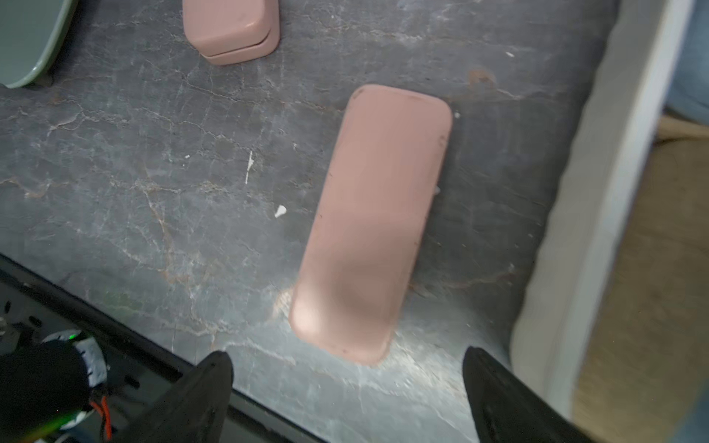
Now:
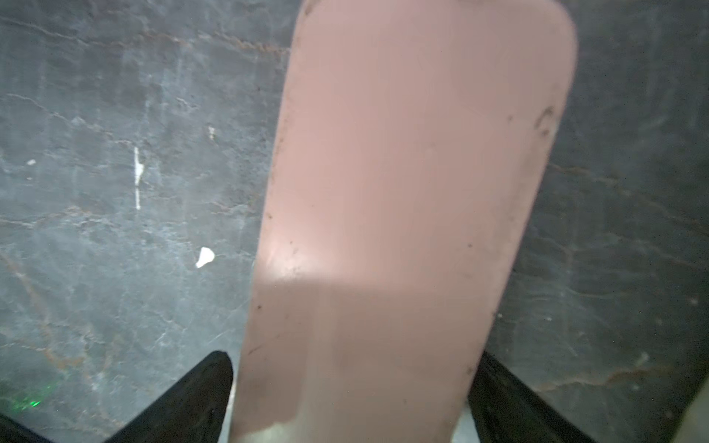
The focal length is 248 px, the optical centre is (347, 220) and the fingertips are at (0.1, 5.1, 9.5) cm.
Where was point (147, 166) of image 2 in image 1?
[256, 161]
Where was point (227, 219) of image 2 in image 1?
[297, 190]
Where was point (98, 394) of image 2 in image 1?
[193, 301]
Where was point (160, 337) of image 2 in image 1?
[244, 260]
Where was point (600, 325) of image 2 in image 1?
[489, 249]
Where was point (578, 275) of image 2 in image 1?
[476, 222]
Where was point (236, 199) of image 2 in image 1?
[303, 180]
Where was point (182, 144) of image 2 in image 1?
[278, 150]
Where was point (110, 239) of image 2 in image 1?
[225, 200]
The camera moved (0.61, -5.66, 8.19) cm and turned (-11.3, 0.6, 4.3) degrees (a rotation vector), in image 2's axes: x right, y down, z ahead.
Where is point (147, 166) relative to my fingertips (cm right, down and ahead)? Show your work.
Same point in image 1: (256, 161)
Lens distortion: small
With the camera's turn undone = (256, 161) rotated by (11.3, -0.6, -4.3) degrees = (240, 114)
Shift in x = 240 - 147 = 93 px
Pixels from centre = 240 - 347 = -107 px
Depth = (focal length × move right - pixels from centre × move ahead) / shift = (248 × 0.61 - (-107) × 8.19) / 93 = (151.28 - (-876.33)) / 93 = 1027.61 / 93 = 11.0 cm
Right of the camera = (x - centre x) × depth / focal length = (147 - 347) × 11.0 / 248 = -8.9 cm
Down from the camera = (y - centre y) × depth / focal length = (166 - 220) × 11.0 / 248 = -2.4 cm
From the fingertips = (right, down, depth) - fingertips = (-8.9, -2.4, 11.0) - (0.1, 5.1, 9.5) = (-9.0, -7.5, 1.5) cm
Between the fingers? no
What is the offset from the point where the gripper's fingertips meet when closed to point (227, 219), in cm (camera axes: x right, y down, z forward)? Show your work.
Same point in image 1: (297, 190)
Lens distortion: small
With the camera's turn undone = (297, 190) rotated by (11.3, -0.6, -4.3) degrees = (288, 143)
Shift in y = 143 - 219 = -76 px
Pixels from centre = 143 - 220 = -77 px
Depth = (focal length × move down - pixels from centre × move ahead) / shift = (248 × (-5.66) - (-77) × 8.19) / (-76) = (-1403.68 - (-630.63)) / (-76) = -773.05 / (-76) = 10.2 cm
Right of the camera = (x - centre x) × depth / focal length = (227 - 347) × 10.2 / 248 = -4.9 cm
Down from the camera = (y - centre y) × depth / focal length = (219 - 220) × 10.2 / 248 = 0.0 cm
From the fingertips = (right, down, depth) - fingertips = (-4.9, 0.0, 10.2) - (0.1, 5.1, 9.5) = (-5.0, -5.1, 0.7) cm
Between the fingers? no
